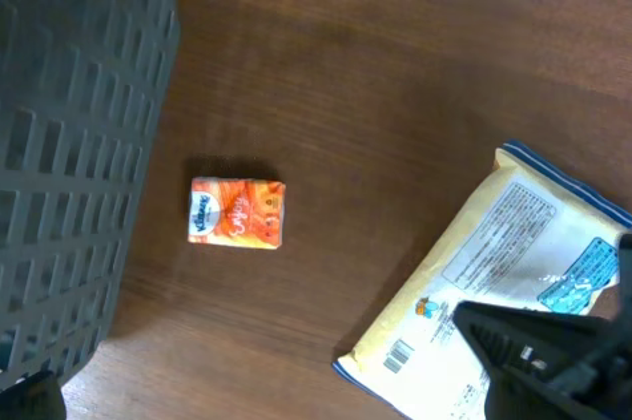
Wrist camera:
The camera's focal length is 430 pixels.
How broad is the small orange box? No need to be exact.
2in
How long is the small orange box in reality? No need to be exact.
3in
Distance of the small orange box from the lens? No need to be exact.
13in
